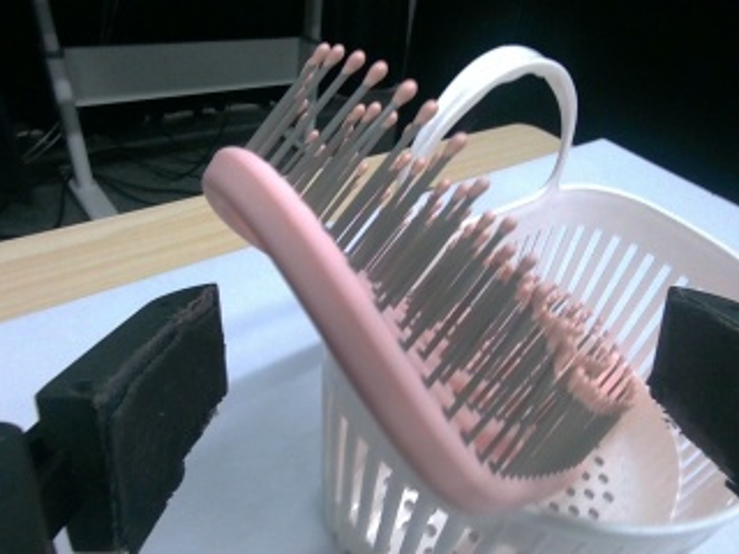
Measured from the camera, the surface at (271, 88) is two hundred eight centimetres away.
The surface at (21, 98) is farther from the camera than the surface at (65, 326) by one hundred twenty-eight centimetres.
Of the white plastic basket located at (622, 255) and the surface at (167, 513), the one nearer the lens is the surface at (167, 513).
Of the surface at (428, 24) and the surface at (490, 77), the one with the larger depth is the surface at (428, 24).
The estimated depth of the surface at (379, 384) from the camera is seven centimetres.
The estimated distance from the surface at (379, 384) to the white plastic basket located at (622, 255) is eighteen centimetres.
